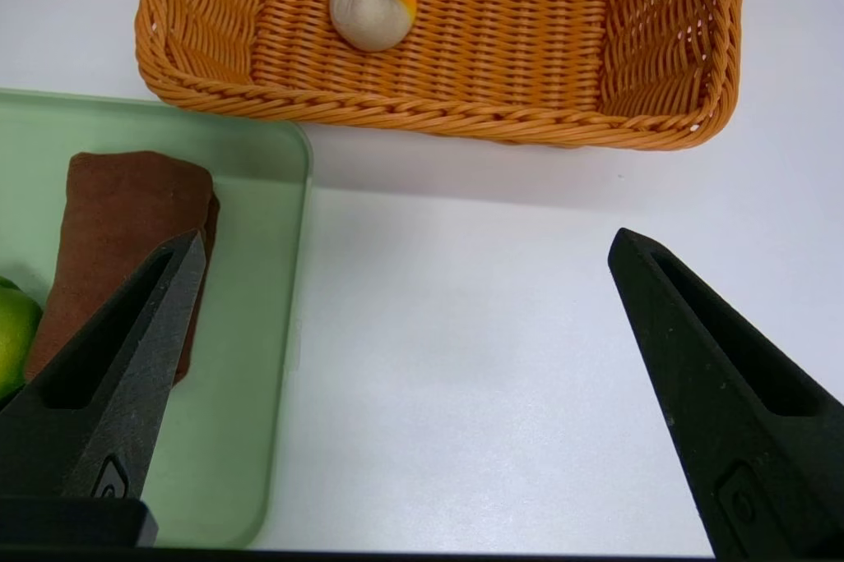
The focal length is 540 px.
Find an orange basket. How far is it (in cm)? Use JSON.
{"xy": [557, 57], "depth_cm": 33.9}
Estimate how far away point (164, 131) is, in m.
0.349
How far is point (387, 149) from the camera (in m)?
0.347
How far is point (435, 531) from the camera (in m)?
0.305
